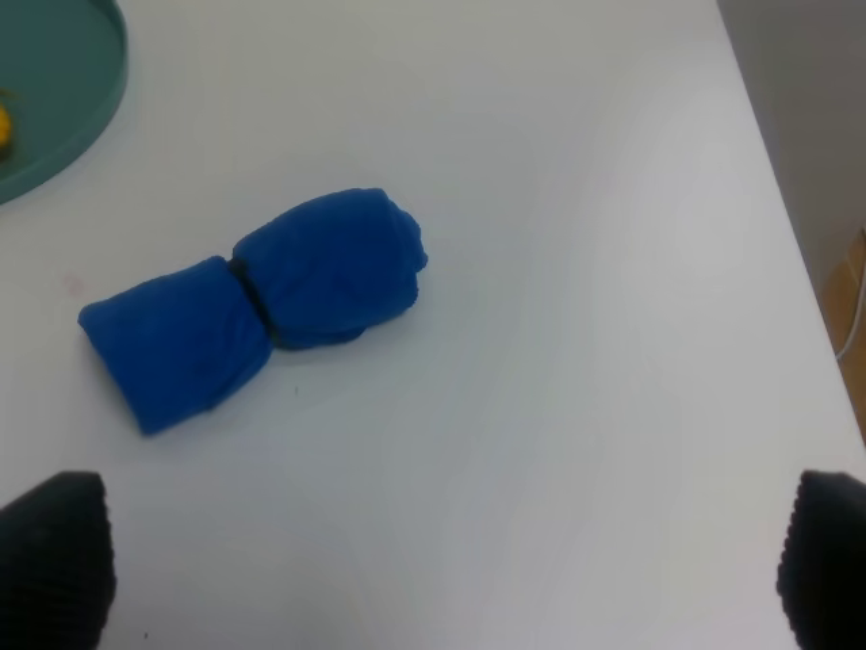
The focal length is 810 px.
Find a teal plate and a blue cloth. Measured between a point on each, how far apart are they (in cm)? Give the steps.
Teal plate: at (61, 46), depth ≈ 52.5 cm
Blue cloth: at (181, 339), depth ≈ 36.0 cm
Difference in the image plane ≈ 22.3 cm
Depth difference = 52.5 - 36.0 = 16.5 cm
Straight-line distance = √(difference in the image plane² + depth difference²) = √(22.3² + 16.5²) = 27.7 cm
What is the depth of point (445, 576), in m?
0.36
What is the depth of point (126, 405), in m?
0.40
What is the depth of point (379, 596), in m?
0.35
